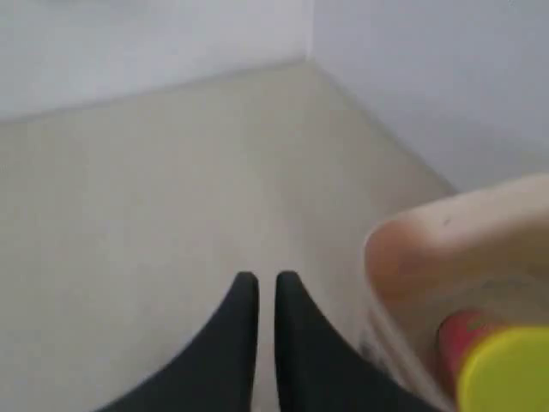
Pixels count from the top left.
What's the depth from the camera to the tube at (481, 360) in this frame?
18.8 cm
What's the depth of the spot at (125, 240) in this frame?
49.4 cm
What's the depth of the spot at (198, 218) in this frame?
51.8 cm
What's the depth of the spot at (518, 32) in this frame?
37.4 cm
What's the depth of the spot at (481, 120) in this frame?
44.5 cm
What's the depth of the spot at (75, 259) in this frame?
47.5 cm
